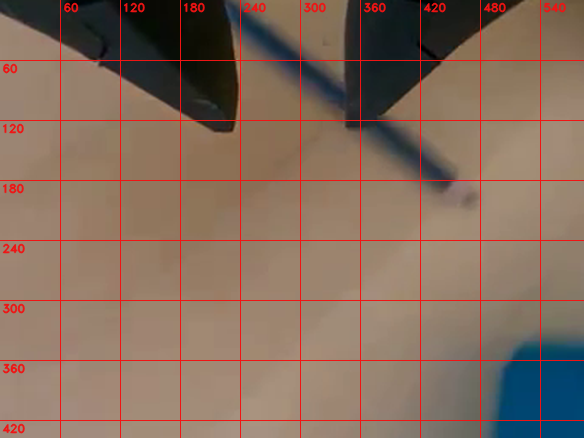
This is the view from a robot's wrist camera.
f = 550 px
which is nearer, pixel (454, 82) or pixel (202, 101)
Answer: pixel (202, 101)
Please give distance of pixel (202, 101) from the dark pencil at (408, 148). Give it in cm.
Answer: 11.6
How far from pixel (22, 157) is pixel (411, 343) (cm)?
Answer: 13.7
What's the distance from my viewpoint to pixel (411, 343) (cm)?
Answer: 18.6
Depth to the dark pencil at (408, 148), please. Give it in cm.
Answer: 19.1
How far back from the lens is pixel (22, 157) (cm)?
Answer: 17.4
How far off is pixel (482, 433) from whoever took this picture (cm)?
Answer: 18.8
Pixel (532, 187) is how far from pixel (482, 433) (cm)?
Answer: 9.0
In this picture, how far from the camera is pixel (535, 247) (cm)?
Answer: 19.5
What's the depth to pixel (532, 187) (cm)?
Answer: 19.7
